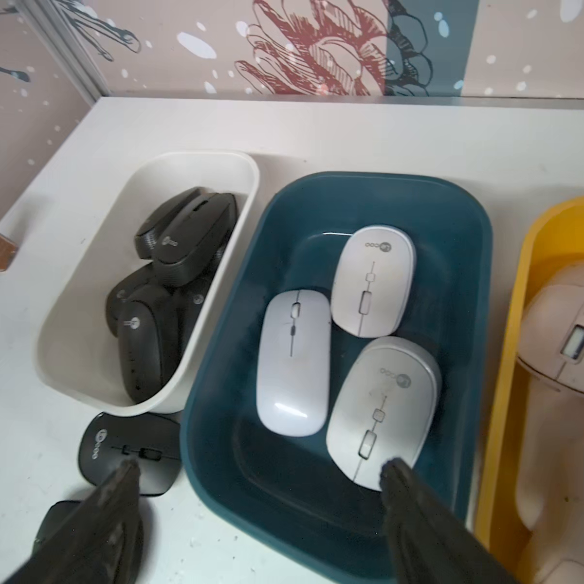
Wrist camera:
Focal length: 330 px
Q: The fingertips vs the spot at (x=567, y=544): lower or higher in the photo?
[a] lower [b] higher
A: [b]
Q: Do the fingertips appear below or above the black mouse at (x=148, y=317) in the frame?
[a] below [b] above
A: [a]
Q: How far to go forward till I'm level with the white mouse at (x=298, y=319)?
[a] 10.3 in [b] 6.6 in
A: [b]
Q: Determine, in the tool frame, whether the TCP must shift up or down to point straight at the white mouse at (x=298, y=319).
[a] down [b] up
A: [a]
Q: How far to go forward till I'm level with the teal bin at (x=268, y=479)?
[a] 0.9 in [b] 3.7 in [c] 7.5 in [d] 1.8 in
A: [b]
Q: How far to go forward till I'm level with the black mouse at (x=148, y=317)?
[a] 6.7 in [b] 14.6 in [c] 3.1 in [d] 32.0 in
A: [a]
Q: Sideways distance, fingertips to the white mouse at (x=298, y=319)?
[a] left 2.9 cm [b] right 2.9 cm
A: [b]
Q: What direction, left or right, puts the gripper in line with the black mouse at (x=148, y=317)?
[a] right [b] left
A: [b]
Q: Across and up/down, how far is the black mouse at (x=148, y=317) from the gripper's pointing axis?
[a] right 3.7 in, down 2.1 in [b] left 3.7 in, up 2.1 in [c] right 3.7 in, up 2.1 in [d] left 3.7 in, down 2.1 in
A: [d]
